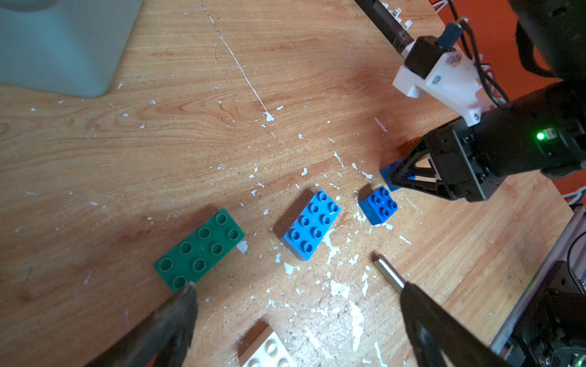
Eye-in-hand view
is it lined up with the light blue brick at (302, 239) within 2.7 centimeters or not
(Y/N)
N
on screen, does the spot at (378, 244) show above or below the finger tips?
In the image, the spot at (378, 244) is above the finger tips.
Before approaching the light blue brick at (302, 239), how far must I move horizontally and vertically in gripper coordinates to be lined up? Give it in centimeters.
The gripper should go 0.6 centimeters right and 4.9 centimeters down.
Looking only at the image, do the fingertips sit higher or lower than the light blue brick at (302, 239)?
The fingertips are lower in the image.
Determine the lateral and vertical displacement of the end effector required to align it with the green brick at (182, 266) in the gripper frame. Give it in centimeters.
The in-plane displacement from the gripper axis to the green brick at (182, 266) amounts to 8.8 centimeters left and 4.0 centimeters down.
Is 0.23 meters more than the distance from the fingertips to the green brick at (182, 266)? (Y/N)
Y
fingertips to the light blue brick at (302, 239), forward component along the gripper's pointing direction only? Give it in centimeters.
Around 8.7 centimeters forward.
